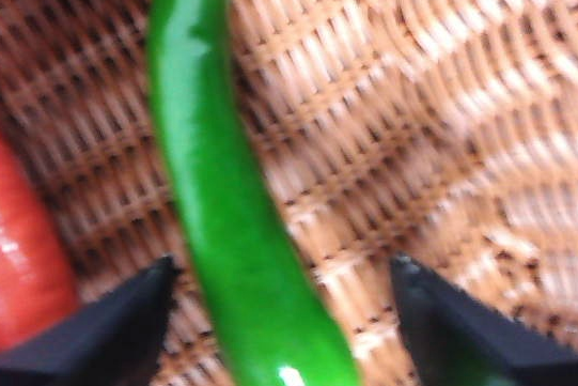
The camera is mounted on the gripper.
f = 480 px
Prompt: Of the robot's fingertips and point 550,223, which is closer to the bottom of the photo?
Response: the robot's fingertips

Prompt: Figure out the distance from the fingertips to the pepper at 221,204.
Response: approximately 2.8 centimetres

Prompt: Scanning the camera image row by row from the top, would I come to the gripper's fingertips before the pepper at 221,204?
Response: no

